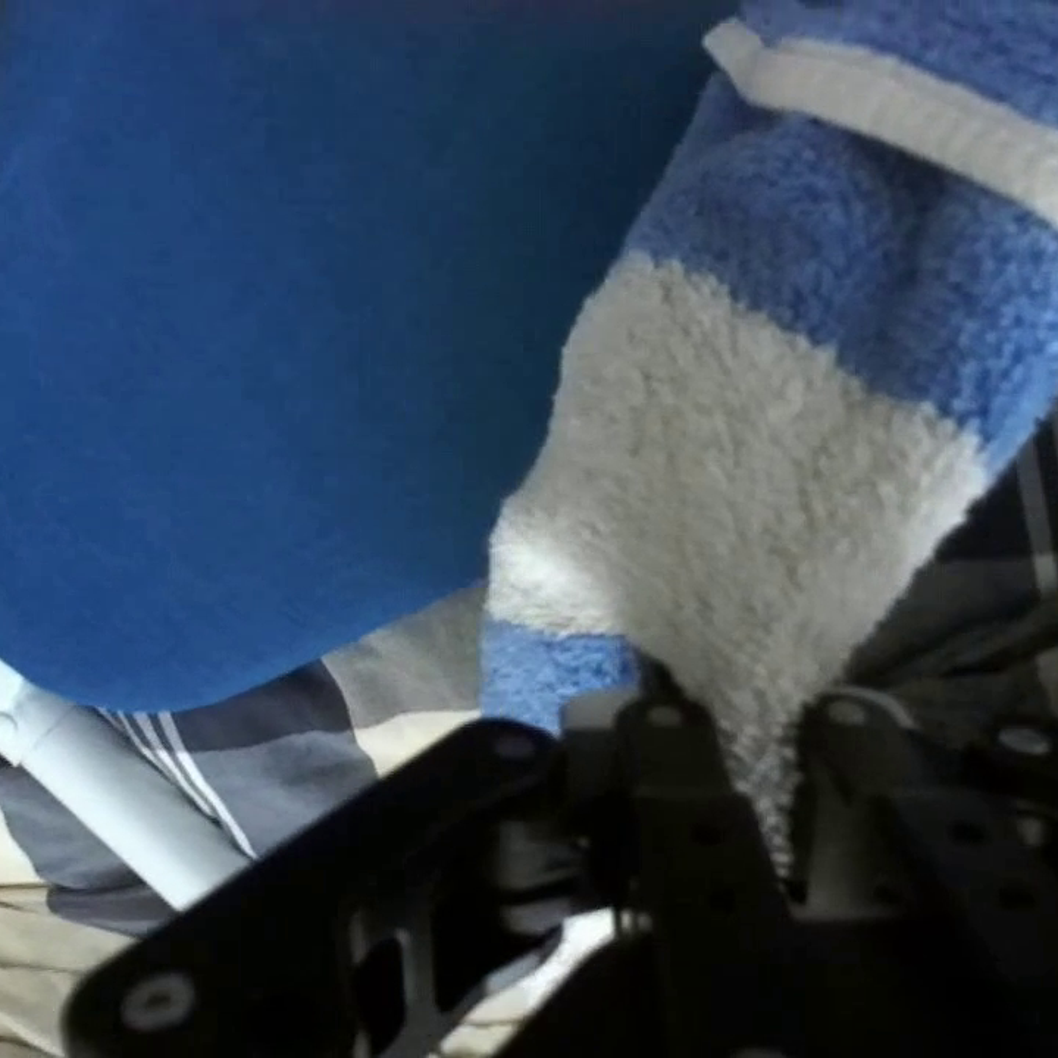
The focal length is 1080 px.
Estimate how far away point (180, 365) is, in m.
0.271
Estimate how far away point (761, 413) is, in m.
0.160
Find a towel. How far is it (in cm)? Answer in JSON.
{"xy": [920, 200], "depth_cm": 15.1}
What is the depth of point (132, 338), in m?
0.271
